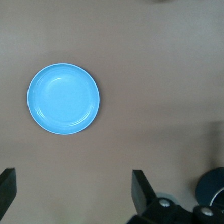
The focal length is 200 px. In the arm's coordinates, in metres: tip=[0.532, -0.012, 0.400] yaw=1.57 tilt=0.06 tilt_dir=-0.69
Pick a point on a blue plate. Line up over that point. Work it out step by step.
Blue plate: at (63, 99)
Where the gripper would land: (88, 101)
Gap right in the image ≈ -0.070 m
Gap up in the image ≈ 0.007 m
Image right, in the arm's axes = (cos(yaw), sin(yaw)) = (cos(1.57), sin(1.57)) = (0.001, 1.000)
Image up, in the arm's axes = (-sin(yaw), cos(yaw)) = (-1.000, 0.001)
Move = gap right × image right + gap up × image up = -0.070 × (0.001, 1.000) + 0.007 × (-1.000, 0.001) = (-0.007, -0.070) m
New position = tip + move = (0.532, -0.012) + (-0.007, -0.070) = (0.525, -0.082) m
Distance to move = √((-0.007)² + (-0.070)²) = 0.070 m
Already lined up (within 0.02 m)? 0.070 ≥ 0.02, so no
